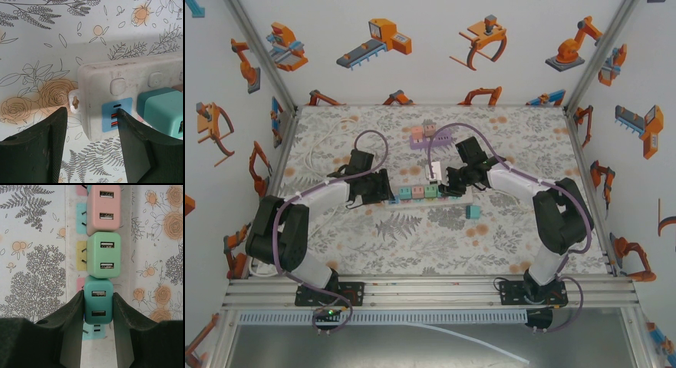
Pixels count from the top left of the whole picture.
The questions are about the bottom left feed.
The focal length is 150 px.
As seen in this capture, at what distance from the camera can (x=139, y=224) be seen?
0.685 ft

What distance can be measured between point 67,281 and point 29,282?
0.189ft

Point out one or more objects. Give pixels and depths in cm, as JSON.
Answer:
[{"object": "strip", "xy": [72, 242], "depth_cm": 17.0}, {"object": "green plug", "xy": [103, 256], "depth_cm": 12.8}, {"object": "pink plug", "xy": [103, 205], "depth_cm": 12.6}, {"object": "teal plug", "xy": [98, 302], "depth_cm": 13.1}]

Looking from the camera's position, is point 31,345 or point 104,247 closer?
point 31,345

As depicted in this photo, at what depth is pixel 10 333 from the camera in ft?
0.11

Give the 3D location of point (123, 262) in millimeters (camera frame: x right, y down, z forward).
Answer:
(42, -19, 198)

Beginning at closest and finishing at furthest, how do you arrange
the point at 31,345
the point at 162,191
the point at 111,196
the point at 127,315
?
1. the point at 31,345
2. the point at 127,315
3. the point at 111,196
4. the point at 162,191

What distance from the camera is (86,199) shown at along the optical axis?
0.550 feet

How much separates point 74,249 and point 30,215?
0.07 m

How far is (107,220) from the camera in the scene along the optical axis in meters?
0.13

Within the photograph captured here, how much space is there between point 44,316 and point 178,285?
204 millimetres

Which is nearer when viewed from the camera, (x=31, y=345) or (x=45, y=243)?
(x=31, y=345)

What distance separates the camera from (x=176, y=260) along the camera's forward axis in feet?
0.73

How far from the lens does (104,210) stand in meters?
0.13

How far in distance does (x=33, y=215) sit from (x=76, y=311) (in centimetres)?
15.0

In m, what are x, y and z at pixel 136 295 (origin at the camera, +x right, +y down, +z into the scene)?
(0.066, 0.027, 0.218)

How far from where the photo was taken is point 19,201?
187 mm

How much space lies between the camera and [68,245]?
0.559 ft
